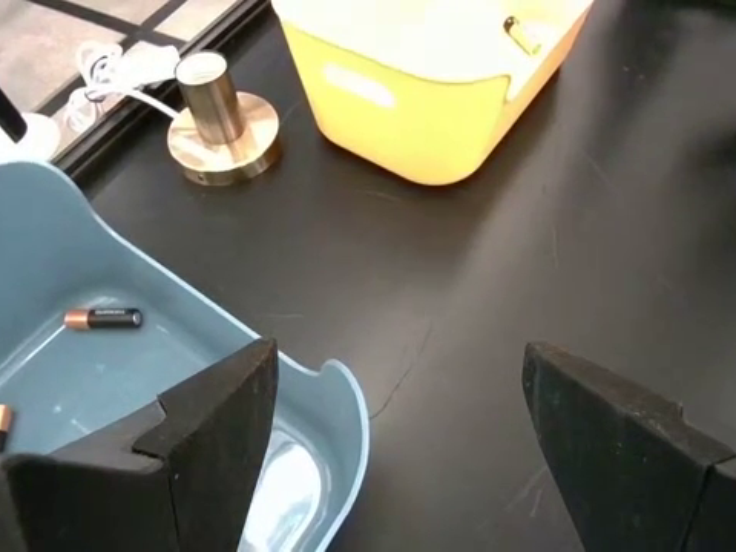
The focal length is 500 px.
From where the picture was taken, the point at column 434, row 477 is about 30.7 cm away.
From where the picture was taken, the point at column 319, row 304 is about 37.8 cm away.
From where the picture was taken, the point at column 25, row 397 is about 33.7 cm away.
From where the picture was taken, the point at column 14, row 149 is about 180.5 cm away.
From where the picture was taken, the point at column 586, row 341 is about 35.4 cm away.
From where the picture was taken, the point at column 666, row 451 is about 6.5 cm away.
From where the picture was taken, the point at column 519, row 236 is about 40.5 cm away.
